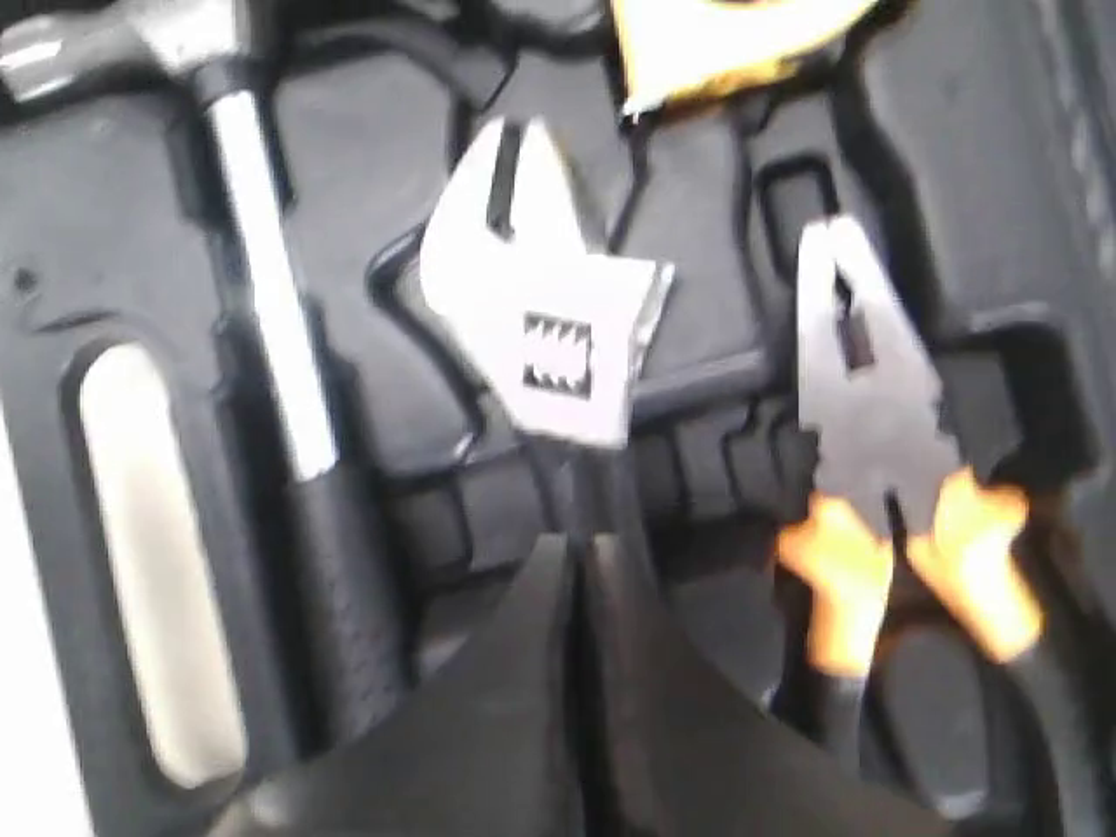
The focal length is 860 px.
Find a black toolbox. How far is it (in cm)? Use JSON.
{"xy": [959, 129], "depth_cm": 15.3}
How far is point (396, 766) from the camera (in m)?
0.062
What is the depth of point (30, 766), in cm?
18.6
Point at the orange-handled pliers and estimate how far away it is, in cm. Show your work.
Position in the image: (897, 492)
Opposite edges: (796, 573), (1027, 508)
Span in the image = √((1027 - 796)² + (573 - 508)²) = 240 px
Physical span ≈ 4.3 cm
Depth = focal length · physical span / span in the image = 860 · 4.3 / 240 = 15.4 cm
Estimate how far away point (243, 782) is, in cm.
16.6
